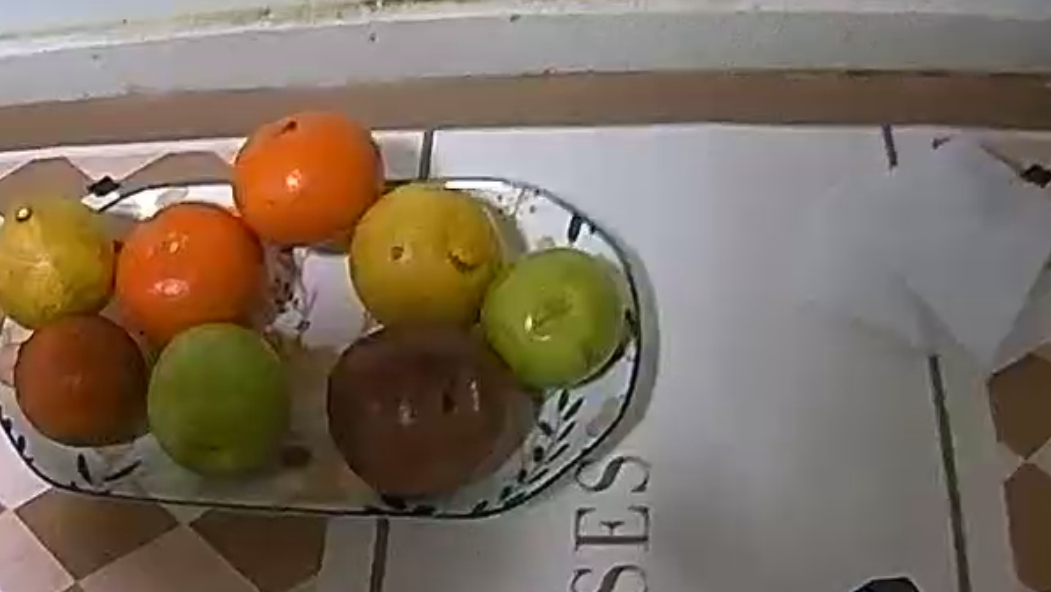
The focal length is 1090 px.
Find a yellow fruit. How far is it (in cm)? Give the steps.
Pixel: (421, 254)
Edge pixels: (351, 254), (502, 254)
Apparent size = 502 - 351 = 151 px
Real size: about 5.9 cm
Depth = focal length * real size / apparent size = 1090 * 5.9 / 151 = 42.6 cm
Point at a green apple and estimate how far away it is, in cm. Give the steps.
Pixel: (558, 318)
Edge pixels: (503, 361), (614, 271)
Apparent size = sqrt((614 - 503)^2 + (361 - 271)^2) = 143 px
Real size: about 5.3 cm
Depth = focal length * real size / apparent size = 1090 * 5.3 / 143 = 40.4 cm
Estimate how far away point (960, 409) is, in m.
0.41
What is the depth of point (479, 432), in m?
0.38
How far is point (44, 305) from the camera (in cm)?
44.1
